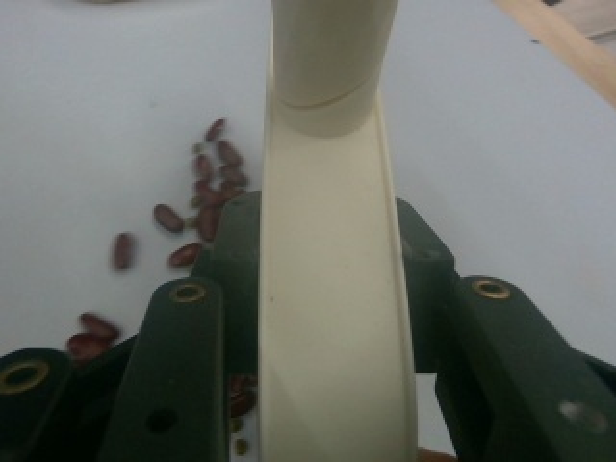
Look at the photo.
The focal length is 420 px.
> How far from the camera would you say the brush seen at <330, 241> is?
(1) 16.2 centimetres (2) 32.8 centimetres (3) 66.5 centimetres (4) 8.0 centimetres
4
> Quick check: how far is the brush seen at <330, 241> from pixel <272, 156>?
2.4 centimetres
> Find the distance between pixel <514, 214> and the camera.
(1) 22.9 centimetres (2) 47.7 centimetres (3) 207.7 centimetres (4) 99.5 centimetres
1
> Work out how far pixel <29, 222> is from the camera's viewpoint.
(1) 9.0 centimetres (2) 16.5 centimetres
2
